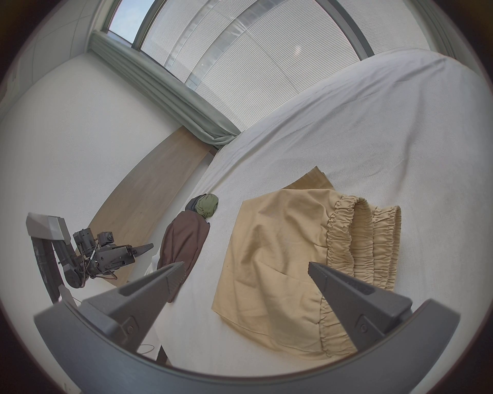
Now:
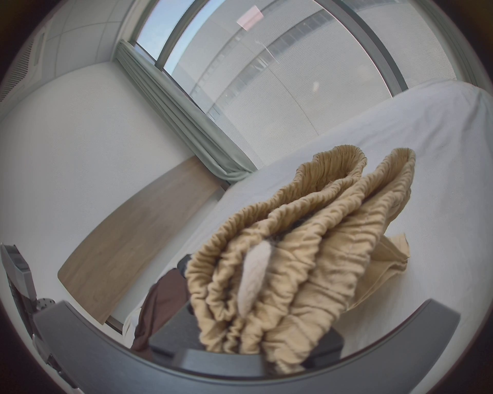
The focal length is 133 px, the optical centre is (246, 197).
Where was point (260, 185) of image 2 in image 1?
[244, 141]
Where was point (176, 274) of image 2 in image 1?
[185, 212]
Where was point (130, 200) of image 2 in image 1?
[132, 172]
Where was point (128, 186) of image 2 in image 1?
[127, 161]
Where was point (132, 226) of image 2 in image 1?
[138, 193]
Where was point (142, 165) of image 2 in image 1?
[137, 141]
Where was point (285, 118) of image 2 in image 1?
[262, 83]
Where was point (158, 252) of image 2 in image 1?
[164, 213]
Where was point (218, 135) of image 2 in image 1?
[202, 104]
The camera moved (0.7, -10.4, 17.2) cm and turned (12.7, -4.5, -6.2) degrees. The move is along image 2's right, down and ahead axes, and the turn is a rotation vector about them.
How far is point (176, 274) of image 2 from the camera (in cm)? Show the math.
Same point in image 1: (185, 212)
Lens distortion: too large to triangulate
Depth by eye ≈ 39.0 cm
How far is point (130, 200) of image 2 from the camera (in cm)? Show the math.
Same point in image 1: (132, 172)
Lens distortion: too large to triangulate
Depth by eye ≈ 71.2 cm
